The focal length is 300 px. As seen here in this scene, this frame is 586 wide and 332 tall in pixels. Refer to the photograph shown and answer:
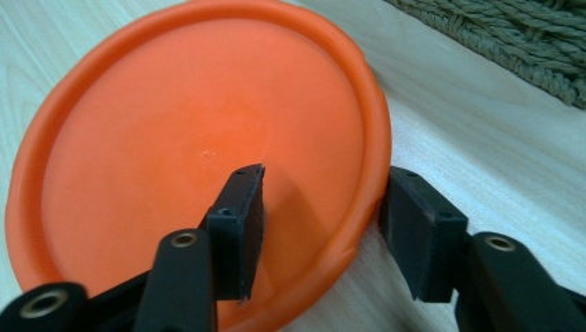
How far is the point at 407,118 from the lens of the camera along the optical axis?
0.12 m

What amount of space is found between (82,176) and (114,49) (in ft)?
0.20

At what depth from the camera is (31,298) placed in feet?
0.17

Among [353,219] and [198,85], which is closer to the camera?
[353,219]

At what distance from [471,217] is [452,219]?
0.05m

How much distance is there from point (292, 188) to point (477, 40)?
0.10 meters

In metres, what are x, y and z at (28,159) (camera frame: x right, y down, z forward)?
(-0.103, -0.003, 0.117)

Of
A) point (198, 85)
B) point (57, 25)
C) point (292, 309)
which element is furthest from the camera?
point (57, 25)

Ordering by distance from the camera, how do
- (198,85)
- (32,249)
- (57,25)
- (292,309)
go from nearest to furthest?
1. (292,309)
2. (32,249)
3. (198,85)
4. (57,25)

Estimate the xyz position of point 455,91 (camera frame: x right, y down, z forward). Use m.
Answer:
(0.069, -0.032, 0.126)

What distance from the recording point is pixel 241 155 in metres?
0.12

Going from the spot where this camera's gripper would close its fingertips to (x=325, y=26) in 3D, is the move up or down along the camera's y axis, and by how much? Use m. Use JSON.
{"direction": "up", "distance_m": 0.060}

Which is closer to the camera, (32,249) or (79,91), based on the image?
(32,249)

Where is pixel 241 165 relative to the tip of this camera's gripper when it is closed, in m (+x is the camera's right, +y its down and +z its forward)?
(-0.028, -0.009, 0.001)

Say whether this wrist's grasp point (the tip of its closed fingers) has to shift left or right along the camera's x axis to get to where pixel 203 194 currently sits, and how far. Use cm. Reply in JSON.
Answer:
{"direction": "left", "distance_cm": 4.2}

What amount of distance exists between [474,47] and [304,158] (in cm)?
9.3

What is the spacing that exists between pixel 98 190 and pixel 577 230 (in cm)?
17.5

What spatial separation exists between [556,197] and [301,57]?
0.10 m

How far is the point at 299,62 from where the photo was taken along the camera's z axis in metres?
0.12

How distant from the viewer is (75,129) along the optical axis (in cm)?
13.1

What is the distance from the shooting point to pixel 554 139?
0.11m

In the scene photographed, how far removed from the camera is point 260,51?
5.11 inches

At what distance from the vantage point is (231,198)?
7.7 centimetres

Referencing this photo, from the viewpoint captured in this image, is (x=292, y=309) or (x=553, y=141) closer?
(x=292, y=309)

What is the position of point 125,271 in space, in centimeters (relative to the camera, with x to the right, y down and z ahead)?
(-5.5, 3.4, 9.8)

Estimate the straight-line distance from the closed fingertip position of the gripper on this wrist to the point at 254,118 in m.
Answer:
0.04

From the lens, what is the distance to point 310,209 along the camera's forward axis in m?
0.11
